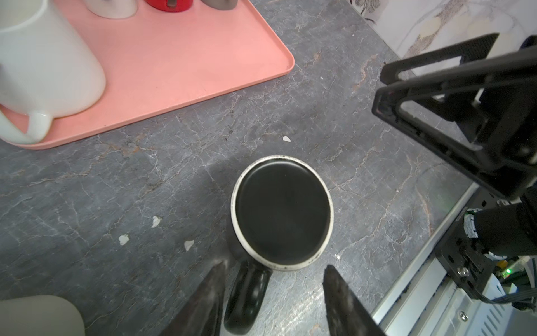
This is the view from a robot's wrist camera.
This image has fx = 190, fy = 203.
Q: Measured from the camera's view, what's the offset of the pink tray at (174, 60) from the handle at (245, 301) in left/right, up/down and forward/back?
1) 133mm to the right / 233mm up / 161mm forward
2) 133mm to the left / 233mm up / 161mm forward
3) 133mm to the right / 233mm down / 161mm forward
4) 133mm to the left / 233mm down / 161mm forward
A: 2
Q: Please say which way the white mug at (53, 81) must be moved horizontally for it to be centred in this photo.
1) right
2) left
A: 1
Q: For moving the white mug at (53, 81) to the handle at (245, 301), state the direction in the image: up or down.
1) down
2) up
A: 1
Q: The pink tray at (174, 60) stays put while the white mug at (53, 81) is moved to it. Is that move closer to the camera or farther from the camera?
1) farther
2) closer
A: 1
